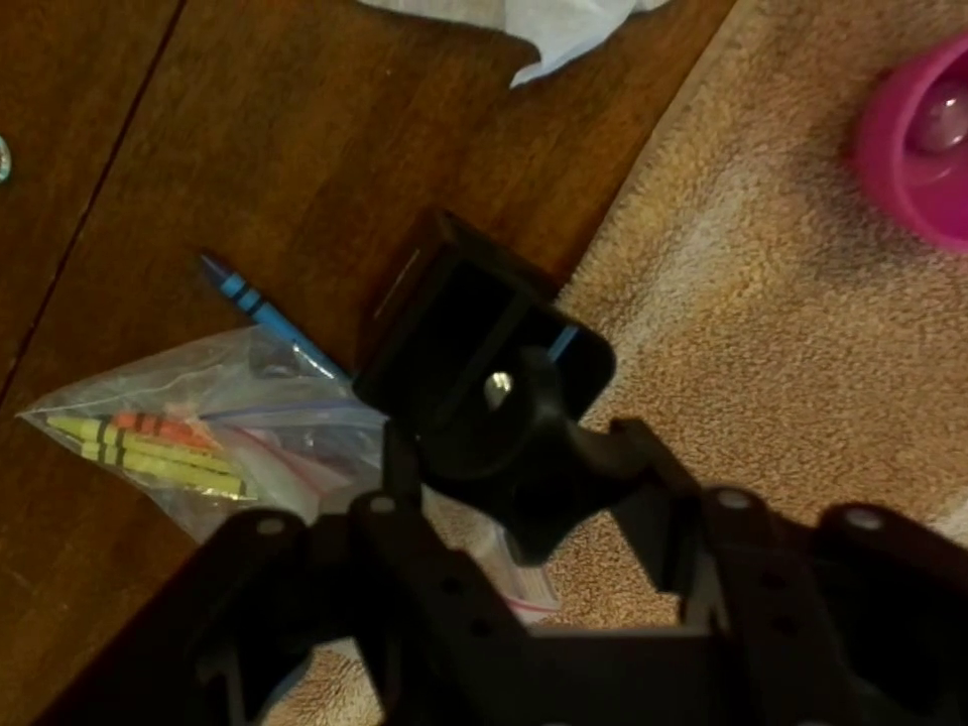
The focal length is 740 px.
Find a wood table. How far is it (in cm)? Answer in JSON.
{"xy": [297, 182], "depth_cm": 23.4}
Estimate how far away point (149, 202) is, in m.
0.237
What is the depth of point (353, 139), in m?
0.230
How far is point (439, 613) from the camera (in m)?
0.090
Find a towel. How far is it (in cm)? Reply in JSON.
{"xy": [791, 383], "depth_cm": 25.4}
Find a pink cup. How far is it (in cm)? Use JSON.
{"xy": [879, 150], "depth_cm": 20.1}
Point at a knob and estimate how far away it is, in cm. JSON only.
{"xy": [538, 483], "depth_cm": 15.4}
